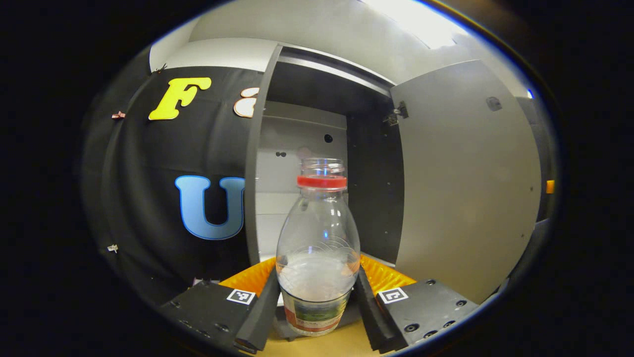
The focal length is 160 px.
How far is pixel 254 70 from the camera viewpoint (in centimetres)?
63.9

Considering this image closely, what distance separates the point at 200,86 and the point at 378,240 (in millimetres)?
1103

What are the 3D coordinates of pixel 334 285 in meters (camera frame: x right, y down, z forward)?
(0.013, 0.077, 0.082)

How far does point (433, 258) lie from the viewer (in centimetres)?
25.1

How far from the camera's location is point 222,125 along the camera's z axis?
0.579m

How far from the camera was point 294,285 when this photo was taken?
85 mm

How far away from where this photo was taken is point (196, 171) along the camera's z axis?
52.0 centimetres

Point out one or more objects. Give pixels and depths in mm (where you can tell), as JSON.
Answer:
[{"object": "bottle", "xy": [318, 247], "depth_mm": 87}, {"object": "open cabinet", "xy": [302, 163]}]

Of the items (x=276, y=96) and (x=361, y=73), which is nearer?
(x=361, y=73)

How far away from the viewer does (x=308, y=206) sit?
0.316ft

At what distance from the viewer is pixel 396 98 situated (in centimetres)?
36.4

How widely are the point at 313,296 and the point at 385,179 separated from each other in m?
0.429

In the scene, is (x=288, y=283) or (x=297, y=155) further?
(x=297, y=155)

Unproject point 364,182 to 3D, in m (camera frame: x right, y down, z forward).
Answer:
(0.172, 0.005, 0.533)

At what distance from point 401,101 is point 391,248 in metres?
0.484

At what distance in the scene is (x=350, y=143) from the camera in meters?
0.611

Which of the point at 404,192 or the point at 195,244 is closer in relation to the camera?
the point at 404,192

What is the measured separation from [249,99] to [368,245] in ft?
2.885
